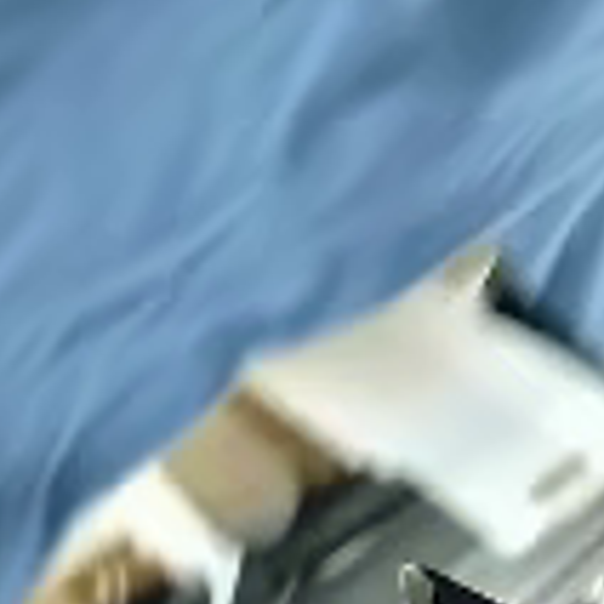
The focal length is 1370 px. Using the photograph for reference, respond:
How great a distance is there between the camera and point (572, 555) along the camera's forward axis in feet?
1.753

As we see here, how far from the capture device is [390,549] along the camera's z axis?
0.404 m

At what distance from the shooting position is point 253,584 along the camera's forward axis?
0.351 metres

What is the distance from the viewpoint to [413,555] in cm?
41.8

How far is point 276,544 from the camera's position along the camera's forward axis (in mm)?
352
